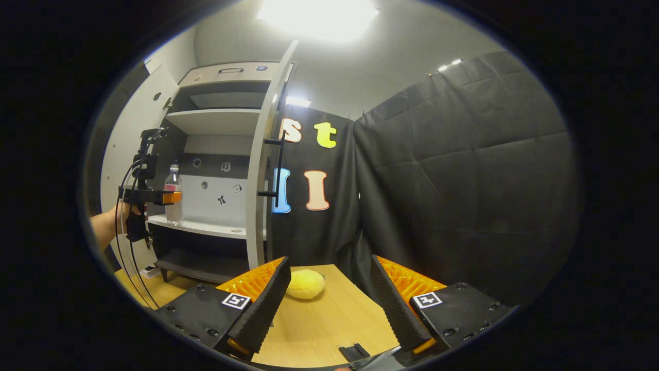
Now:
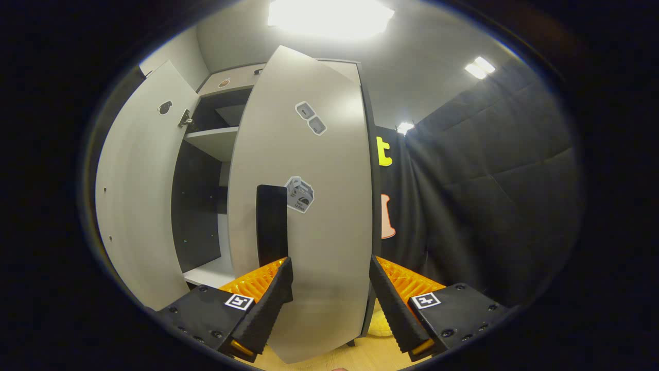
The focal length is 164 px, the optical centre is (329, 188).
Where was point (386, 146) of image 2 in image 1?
[333, 131]
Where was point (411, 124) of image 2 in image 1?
[360, 114]
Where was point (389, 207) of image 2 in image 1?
[326, 184]
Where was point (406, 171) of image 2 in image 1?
[349, 153]
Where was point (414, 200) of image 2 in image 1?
[350, 180]
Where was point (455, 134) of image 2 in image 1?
[394, 123]
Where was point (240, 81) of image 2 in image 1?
[209, 77]
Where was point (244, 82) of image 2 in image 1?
[212, 78]
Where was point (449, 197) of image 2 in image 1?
[380, 178]
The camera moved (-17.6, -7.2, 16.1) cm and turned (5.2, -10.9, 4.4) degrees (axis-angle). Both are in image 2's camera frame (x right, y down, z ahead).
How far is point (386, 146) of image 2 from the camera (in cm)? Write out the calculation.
Match in image 1: (333, 131)
Lens distortion: too large to triangulate
Depth by eye ≈ 104.2 cm
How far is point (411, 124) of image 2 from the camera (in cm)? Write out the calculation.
Match in image 1: (360, 114)
Lens distortion: too large to triangulate
Depth by eye ≈ 114.9 cm
